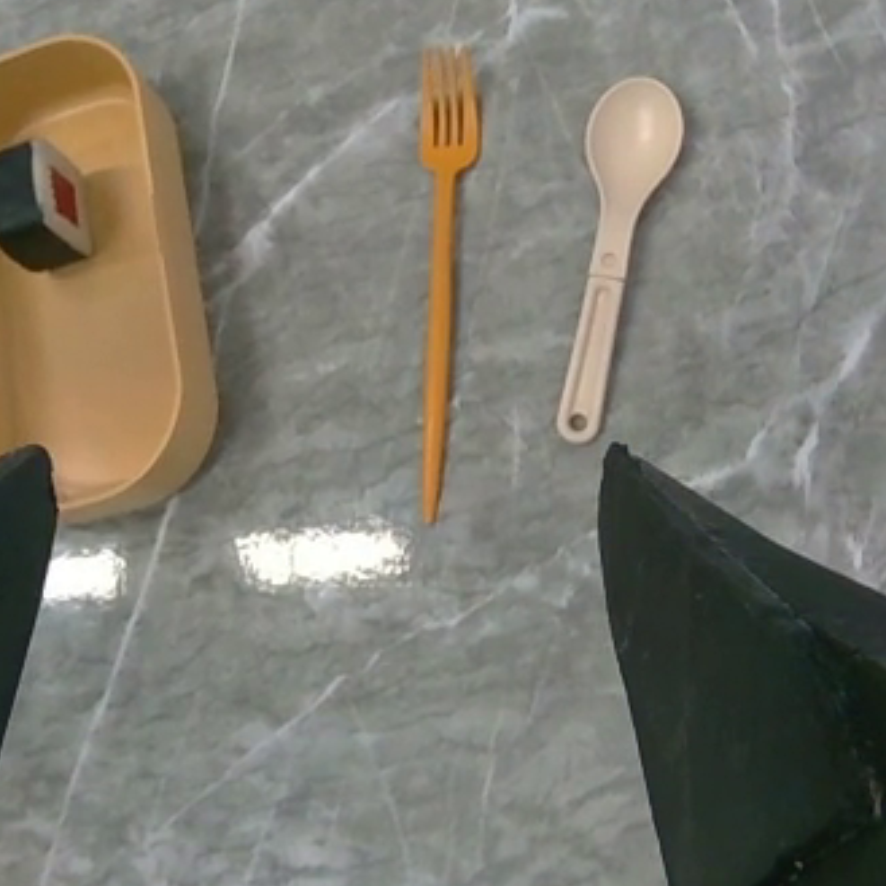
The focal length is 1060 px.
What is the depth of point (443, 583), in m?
0.369
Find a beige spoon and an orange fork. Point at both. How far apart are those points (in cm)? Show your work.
Beige spoon: at (634, 127), depth ≈ 38.1 cm
Orange fork: at (448, 68), depth ≈ 41.2 cm
Gap in the image plane ≈ 7.0 cm
Depth gap = 41.2 - 38.1 = 3.1 cm
Distance = √(gap in the image plane² + depth gap²) = √(7.0² + 3.1²) = 7.7 cm
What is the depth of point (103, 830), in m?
0.379
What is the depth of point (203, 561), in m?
0.395
